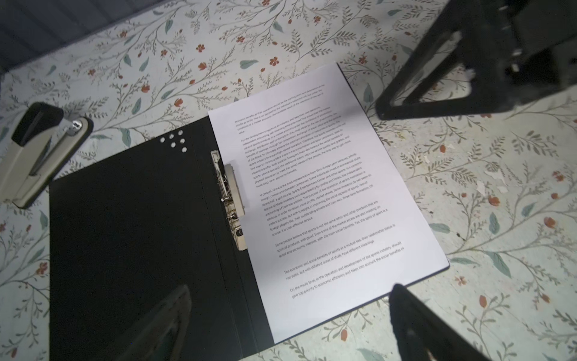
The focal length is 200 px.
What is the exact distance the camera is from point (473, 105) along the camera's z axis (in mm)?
117

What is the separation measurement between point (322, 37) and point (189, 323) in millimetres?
435

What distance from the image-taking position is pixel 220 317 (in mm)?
240

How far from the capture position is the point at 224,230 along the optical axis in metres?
0.269

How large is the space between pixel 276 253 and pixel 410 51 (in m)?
0.346

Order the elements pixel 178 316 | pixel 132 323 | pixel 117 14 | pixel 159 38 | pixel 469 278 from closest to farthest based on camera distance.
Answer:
1. pixel 178 316
2. pixel 469 278
3. pixel 132 323
4. pixel 159 38
5. pixel 117 14

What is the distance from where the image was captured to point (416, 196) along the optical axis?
0.836ft

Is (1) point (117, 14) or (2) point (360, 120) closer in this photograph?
(2) point (360, 120)

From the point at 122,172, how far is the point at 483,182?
50.1 centimetres

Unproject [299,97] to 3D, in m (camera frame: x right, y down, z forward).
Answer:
(0.017, -0.119, 0.309)

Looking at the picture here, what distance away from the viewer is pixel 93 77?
1.232ft

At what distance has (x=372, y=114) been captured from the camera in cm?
29.3

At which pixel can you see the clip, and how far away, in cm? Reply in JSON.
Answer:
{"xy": [230, 200], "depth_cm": 27.7}

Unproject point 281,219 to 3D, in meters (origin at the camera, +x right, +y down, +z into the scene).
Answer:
(-0.009, 0.047, 0.262)

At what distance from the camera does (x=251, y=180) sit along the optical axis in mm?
281

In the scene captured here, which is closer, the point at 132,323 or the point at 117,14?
the point at 132,323

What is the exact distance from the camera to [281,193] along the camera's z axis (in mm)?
272

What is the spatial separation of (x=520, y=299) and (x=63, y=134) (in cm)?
64.8
